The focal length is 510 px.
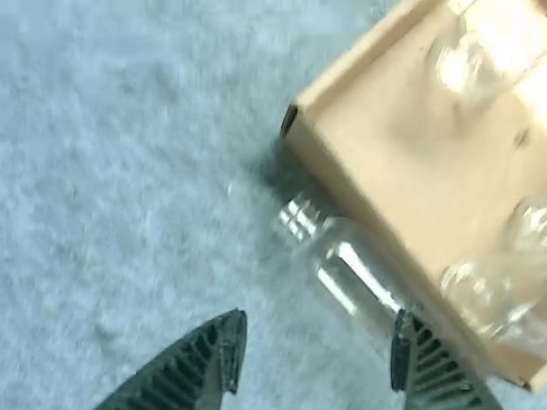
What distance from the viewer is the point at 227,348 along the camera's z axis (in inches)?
4.45

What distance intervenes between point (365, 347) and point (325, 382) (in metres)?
0.025

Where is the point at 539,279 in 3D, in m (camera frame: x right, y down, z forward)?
(0.131, 0.036, 0.244)

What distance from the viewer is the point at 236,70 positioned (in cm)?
24.2

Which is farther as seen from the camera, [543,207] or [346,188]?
[543,207]

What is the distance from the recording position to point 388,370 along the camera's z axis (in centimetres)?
23.3

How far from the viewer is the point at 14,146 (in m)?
0.229

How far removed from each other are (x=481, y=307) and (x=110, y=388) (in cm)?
17.5

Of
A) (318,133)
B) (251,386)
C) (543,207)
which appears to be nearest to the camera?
(318,133)

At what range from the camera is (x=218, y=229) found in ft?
0.765

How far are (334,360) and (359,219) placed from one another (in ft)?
0.218

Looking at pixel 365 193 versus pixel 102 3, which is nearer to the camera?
pixel 365 193

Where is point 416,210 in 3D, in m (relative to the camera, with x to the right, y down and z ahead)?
(0.069, 0.003, 0.241)

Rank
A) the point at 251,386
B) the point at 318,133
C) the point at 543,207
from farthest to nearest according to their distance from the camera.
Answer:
the point at 543,207
the point at 251,386
the point at 318,133

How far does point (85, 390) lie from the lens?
0.220 m

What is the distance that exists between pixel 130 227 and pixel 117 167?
0.028 m

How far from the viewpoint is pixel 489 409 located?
88mm

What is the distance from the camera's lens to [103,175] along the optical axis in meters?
0.231

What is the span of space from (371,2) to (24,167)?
17.8 centimetres

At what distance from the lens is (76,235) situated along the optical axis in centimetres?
22.7

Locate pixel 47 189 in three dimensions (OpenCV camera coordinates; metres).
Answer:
(-0.099, -0.007, 0.228)

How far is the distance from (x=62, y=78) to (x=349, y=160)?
13.5 centimetres
